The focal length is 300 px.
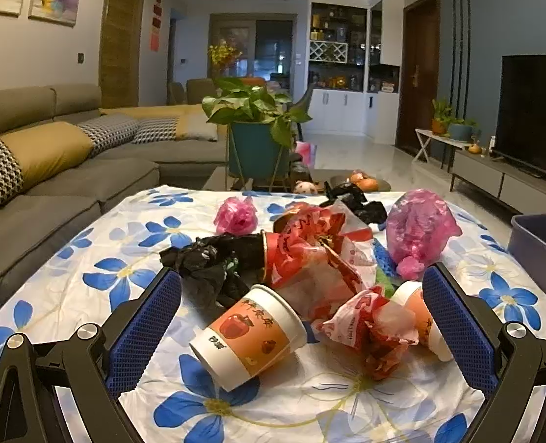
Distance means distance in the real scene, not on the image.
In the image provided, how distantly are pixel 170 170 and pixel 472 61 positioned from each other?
2.953 metres

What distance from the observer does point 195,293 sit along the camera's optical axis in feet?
1.080

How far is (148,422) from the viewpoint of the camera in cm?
19.4

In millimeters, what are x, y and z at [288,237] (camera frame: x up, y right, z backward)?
(-16, 15, -293)

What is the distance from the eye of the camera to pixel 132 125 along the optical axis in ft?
6.819

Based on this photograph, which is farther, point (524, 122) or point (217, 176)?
point (524, 122)

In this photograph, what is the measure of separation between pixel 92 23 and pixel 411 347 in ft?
10.050

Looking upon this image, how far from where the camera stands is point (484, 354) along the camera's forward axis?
0.061m

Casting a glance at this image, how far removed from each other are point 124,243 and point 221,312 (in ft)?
0.624

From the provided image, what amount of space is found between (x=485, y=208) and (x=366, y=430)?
2.382 meters

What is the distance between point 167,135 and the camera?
2.054m

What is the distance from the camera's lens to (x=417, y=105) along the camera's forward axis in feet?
11.750

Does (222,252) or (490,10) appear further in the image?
(490,10)

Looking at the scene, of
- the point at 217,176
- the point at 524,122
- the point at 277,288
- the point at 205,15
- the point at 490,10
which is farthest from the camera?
the point at 205,15

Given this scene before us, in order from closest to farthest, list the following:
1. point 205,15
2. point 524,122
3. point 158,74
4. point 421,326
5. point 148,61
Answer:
point 421,326 → point 524,122 → point 148,61 → point 158,74 → point 205,15

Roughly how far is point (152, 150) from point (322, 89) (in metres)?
3.745

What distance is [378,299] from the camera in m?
0.231

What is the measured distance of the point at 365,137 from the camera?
4759 mm

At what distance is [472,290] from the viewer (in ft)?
1.014

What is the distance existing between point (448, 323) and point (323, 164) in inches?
124.40

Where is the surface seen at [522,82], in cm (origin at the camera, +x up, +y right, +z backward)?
(98.1, 182.1, -144.3)

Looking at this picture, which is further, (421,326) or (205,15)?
(205,15)

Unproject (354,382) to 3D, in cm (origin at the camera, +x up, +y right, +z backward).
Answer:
(-15.0, 7.0, -23.9)
